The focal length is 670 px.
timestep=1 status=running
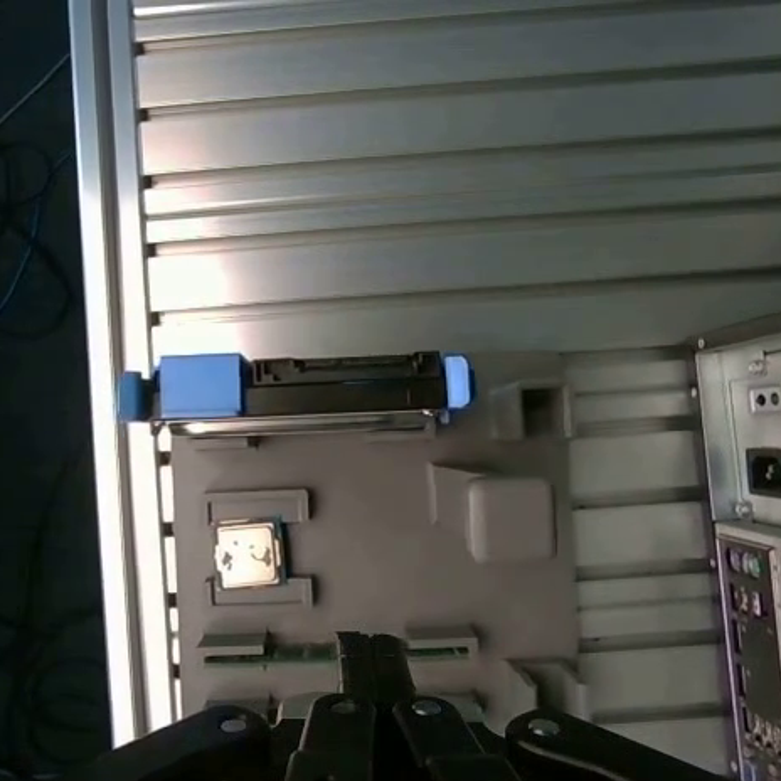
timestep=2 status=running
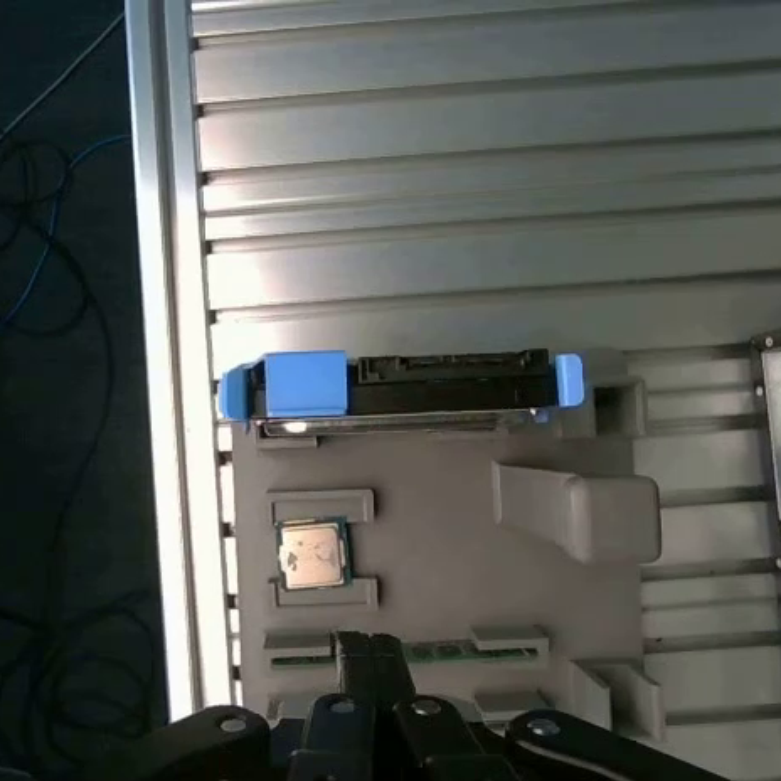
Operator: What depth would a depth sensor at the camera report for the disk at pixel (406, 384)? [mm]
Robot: 217 mm
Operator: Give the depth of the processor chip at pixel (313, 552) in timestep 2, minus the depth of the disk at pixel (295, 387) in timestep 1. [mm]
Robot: 131 mm
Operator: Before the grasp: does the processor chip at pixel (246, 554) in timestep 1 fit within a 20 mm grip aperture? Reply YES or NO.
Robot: NO
